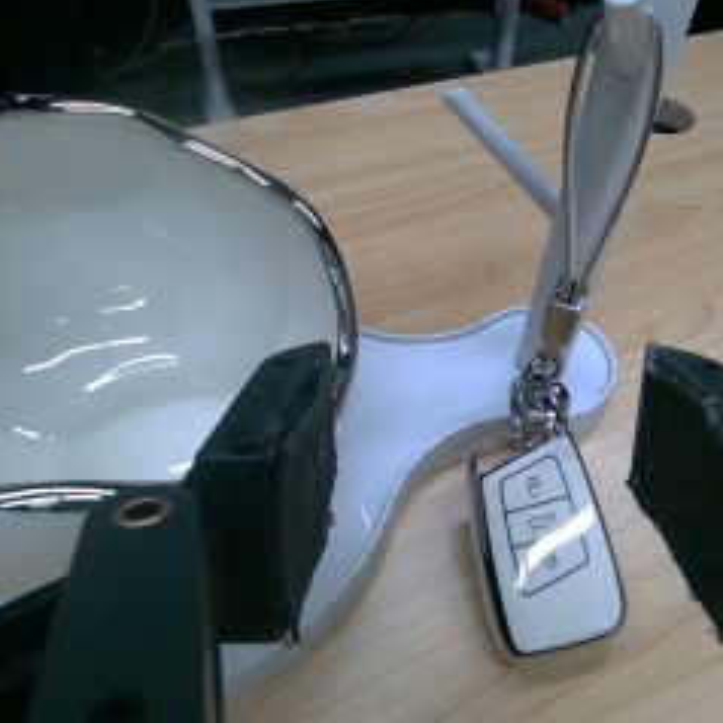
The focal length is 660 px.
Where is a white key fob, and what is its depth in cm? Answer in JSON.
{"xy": [548, 575], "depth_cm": 19.2}
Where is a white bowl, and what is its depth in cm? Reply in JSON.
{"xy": [53, 268], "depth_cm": 20.1}
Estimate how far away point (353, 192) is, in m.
0.34
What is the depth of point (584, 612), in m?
0.19
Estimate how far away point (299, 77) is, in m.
1.65
